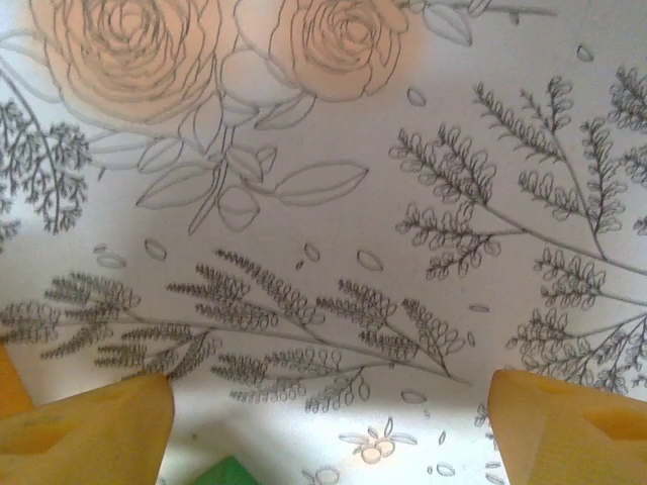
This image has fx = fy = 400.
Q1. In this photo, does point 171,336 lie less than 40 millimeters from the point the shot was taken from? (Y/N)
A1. N.

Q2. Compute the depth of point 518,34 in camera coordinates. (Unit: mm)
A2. 83 millimeters.

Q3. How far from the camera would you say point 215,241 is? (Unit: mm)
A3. 88 millimeters.

